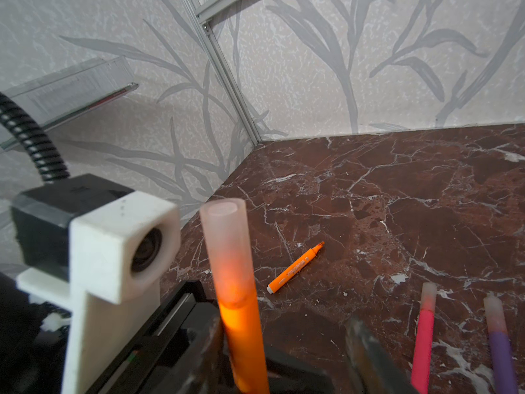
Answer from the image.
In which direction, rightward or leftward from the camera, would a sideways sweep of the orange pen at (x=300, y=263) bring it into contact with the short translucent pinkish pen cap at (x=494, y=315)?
rightward
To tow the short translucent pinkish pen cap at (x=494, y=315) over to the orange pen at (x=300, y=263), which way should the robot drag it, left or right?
left
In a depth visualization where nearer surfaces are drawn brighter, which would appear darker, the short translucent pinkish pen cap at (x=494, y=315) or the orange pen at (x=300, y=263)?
the orange pen
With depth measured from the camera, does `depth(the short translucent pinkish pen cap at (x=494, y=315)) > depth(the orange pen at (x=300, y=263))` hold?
no
